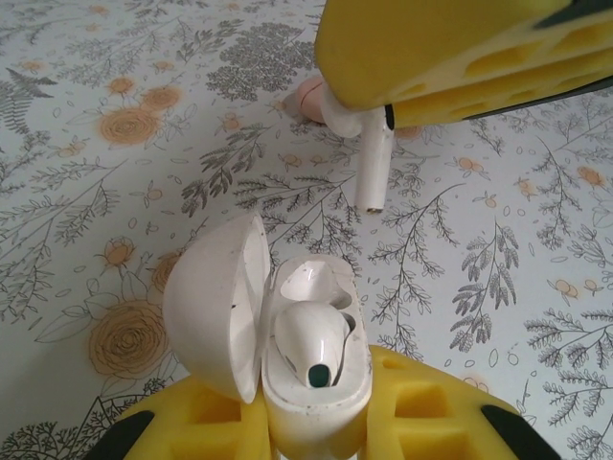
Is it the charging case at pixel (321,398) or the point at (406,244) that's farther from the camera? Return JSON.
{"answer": "point at (406,244)"}

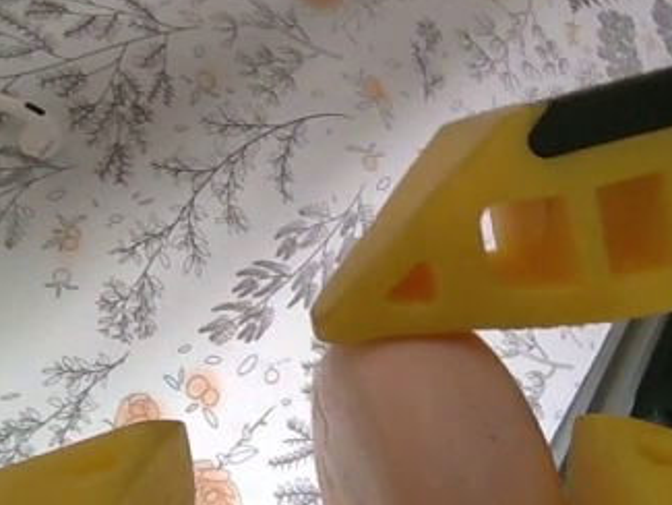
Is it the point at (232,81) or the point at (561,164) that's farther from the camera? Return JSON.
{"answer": "point at (232,81)"}

